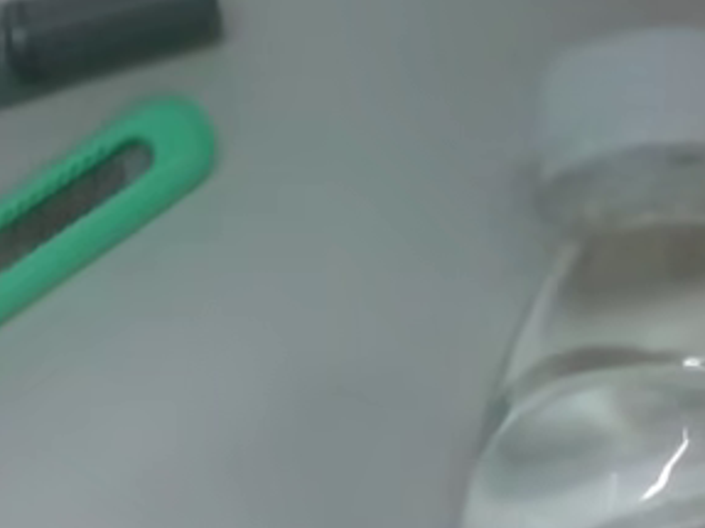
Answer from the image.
**distance from camera to the surface at <313, 369> (mm)? Answer in a sentence.**
I'd estimate 225 millimetres.

**Tell me the distance from the viewpoint to the surface at <509, 69>. Give it in mm. Tell me briefly.**
Roughly 237 millimetres from the viewpoint.

**What depth does the camera see the surface at <249, 357> at (mm)? Tell me briefly.**
227 millimetres or so.

